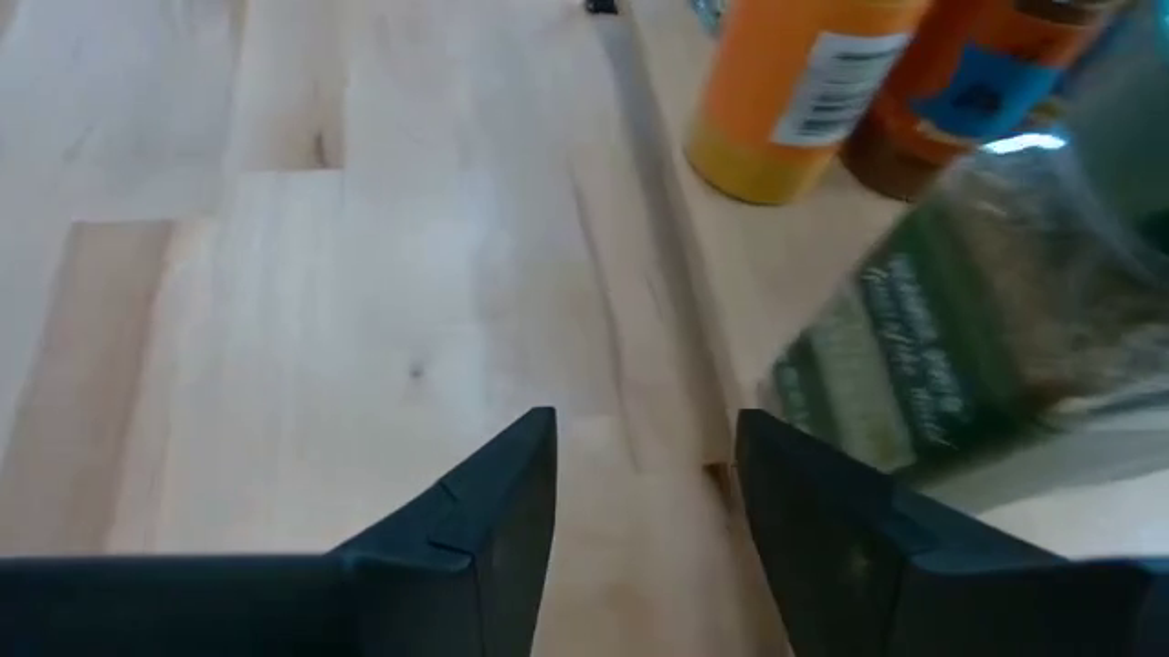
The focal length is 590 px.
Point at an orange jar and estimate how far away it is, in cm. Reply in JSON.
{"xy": [810, 52], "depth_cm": 14.1}
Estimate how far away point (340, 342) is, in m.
0.192
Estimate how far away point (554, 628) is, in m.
0.159
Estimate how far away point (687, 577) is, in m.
0.171
